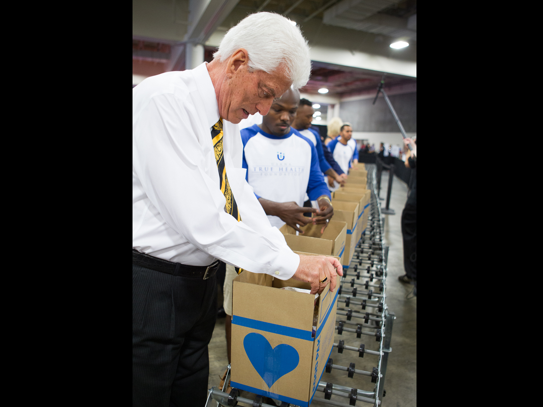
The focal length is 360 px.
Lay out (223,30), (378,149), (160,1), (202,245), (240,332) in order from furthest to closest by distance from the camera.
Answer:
(378,149)
(223,30)
(160,1)
(240,332)
(202,245)

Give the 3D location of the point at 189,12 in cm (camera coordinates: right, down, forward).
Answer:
(-55, -129, 243)

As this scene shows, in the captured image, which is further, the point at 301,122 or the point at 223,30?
the point at 223,30

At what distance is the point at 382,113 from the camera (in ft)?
54.7

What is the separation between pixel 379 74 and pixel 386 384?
35.9 ft

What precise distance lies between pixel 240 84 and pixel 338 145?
471 centimetres

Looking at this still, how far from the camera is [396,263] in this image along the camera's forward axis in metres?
4.50

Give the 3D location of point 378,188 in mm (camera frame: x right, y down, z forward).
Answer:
(2167, -302, 7280)

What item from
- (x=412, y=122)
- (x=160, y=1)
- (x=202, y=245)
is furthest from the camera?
(x=412, y=122)

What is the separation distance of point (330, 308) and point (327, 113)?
75.2ft

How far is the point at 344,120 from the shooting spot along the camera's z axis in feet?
68.0

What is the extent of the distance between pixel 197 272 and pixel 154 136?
404 mm

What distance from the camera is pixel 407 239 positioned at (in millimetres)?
3519

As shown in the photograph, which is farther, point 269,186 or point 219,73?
point 269,186

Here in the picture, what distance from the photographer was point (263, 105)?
3.15 ft

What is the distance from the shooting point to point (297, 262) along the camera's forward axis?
928 millimetres

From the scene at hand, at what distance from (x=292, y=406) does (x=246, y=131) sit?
1.46 m

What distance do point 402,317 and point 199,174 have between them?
2797mm

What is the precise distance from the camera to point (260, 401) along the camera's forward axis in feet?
3.47

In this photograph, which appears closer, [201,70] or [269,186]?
[201,70]

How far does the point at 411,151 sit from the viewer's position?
338cm

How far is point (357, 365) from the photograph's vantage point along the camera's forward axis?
2.32 metres

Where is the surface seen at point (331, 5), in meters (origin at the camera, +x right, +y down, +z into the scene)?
(1.15, -3.81, 6.90)
